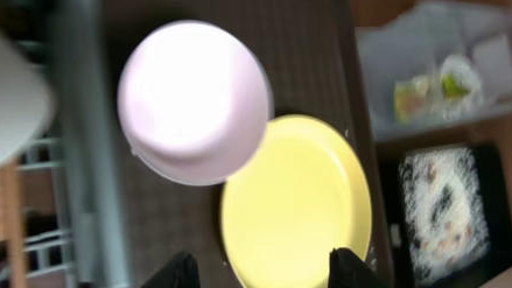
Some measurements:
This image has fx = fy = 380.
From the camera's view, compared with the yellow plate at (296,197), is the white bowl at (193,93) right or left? left
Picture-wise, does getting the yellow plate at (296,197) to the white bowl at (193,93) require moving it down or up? up
